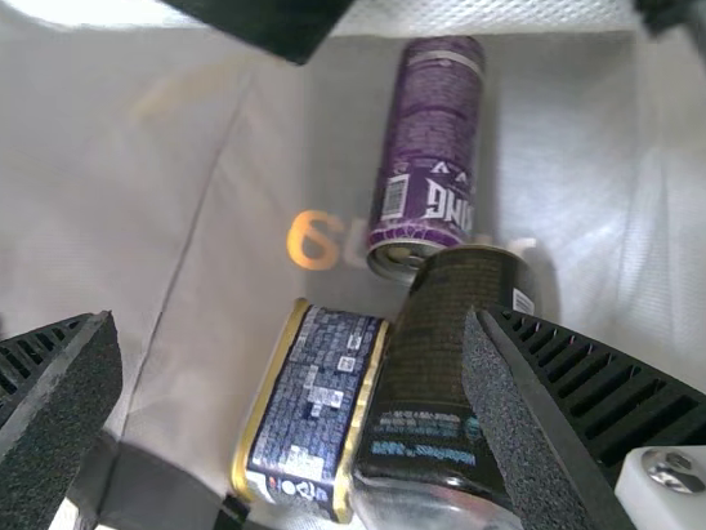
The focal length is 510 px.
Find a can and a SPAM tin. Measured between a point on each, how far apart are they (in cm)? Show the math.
Can: pixel (433, 151), depth ≈ 26.6 cm
SPAM tin: pixel (317, 400), depth ≈ 22.3 cm
Offset in the image plane ≈ 13.5 cm
Depth offset = 26.6 - 22.3 = 4.3 cm
Straight-line distance = sqrt(offset in the image plane^2 + depth offset^2) = sqrt(13.5^2 + 4.3^2) = 14.2 cm
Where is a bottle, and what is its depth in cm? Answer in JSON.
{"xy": [430, 383], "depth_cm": 20.8}
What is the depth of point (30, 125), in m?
0.41
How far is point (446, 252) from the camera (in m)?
0.24
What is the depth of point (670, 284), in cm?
27.0
